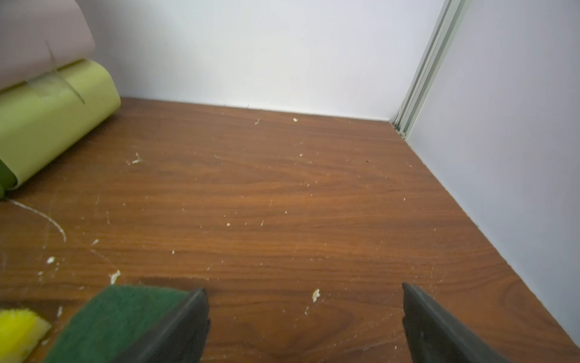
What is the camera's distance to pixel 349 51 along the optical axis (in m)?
0.413

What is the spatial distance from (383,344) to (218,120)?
421 mm

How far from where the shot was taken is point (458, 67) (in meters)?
0.350

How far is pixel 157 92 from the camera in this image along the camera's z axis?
455 millimetres

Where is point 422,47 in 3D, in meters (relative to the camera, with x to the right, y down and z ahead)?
(0.274, -0.259, 0.410)

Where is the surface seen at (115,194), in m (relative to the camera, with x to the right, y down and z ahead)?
(-0.204, 0.014, 0.248)

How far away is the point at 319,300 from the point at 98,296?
0.167 metres

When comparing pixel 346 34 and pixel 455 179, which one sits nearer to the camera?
pixel 455 179

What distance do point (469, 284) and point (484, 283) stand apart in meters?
0.020

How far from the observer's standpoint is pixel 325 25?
38.6 centimetres

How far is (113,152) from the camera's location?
12.06 inches

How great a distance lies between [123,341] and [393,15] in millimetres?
547

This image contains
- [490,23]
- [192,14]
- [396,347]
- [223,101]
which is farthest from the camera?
[223,101]

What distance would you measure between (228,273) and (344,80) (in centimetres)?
42.4

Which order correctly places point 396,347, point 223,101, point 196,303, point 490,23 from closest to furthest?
point 196,303
point 396,347
point 490,23
point 223,101

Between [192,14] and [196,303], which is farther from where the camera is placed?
[192,14]

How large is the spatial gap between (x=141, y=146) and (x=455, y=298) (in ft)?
1.475

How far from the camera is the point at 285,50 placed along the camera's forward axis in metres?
0.409

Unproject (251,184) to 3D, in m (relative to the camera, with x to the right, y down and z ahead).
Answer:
(-0.054, 0.004, 0.296)

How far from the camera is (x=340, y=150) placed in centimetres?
40.1

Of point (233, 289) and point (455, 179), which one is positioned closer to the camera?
point (233, 289)

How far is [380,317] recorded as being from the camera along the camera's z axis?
181 millimetres

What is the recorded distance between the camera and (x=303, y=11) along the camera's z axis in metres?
0.373
